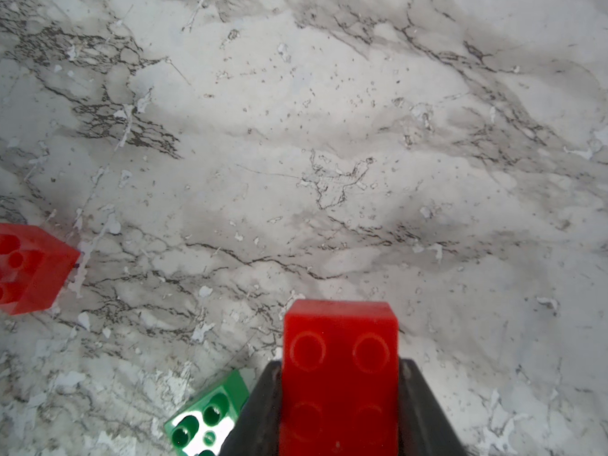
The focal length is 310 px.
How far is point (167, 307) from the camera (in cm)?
16.3
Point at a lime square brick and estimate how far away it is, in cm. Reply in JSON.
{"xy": [197, 427], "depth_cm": 13.6}
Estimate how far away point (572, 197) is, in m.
0.168
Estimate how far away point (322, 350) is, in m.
0.081
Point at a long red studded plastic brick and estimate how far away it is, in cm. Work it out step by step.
Location: (337, 433)
Edge pixels: (282, 390), (397, 391)
Span in the image = √((397 − 282)² + (391 − 390)²) = 115 px
Actual span ≈ 3.0 cm
Depth = focal length × actual span ÷ span in the image = 310 × 3.0 ÷ 115 = 8.1 cm
